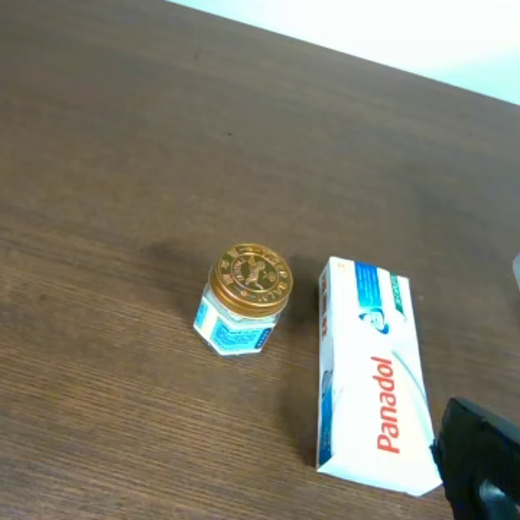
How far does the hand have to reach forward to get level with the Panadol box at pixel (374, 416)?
9.2 centimetres from the fingertips.
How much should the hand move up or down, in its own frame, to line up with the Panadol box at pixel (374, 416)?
Shift 8.8 centimetres down.
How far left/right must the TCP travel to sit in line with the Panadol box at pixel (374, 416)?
7.3 centimetres right, roughly.
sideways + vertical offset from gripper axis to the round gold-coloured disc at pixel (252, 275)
You'd move 1.7 centimetres right and 3.3 centimetres down.
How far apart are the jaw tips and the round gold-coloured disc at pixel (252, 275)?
It measures 13.3 centimetres.
